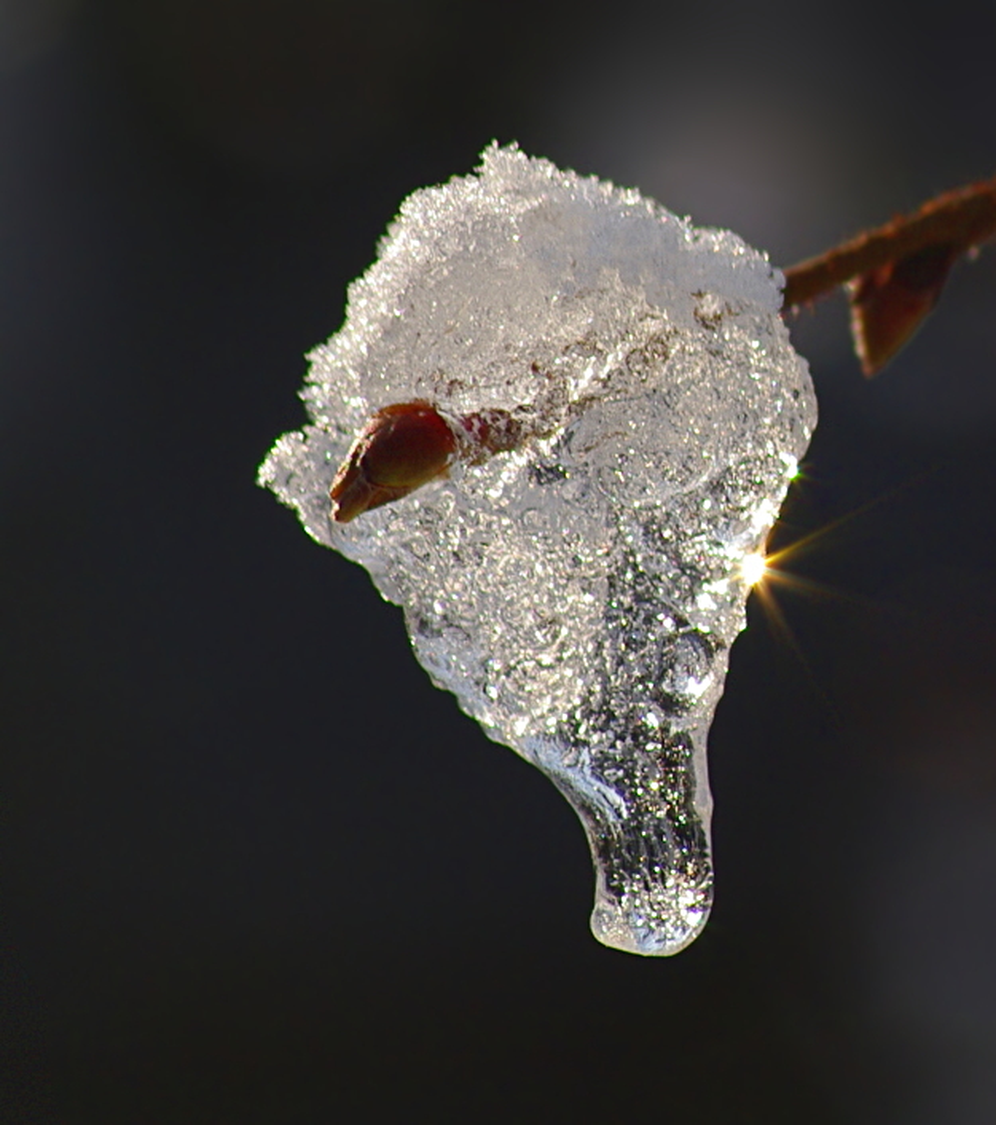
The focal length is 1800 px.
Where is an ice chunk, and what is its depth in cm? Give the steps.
Location: (579, 497)
Edge pixels: (515, 153), (655, 950)
Apparent size = √((655 - 515)² + (950 - 153)²) = 809 px
Physical size ≈ 3.2 cm
Distance from the camera = focal length × physical size / apparent size = 1800 × 3.2 / 809 = 7.1 cm
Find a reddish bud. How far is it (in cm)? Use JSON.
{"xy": [896, 303], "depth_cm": 8.1}
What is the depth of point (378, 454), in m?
0.062
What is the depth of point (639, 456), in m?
0.070
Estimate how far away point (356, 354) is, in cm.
7.2
